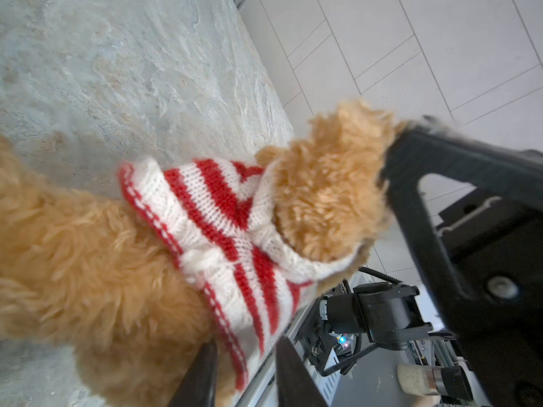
Q: Measuring sideways from the teddy bear @ x=174, y=268, which edge of the frame, left or right, could a ruler reach only in the longest distance?
A: right
Q: Which half of the photo would you search to find the teddy bear @ x=174, y=268, right or left?
A: left
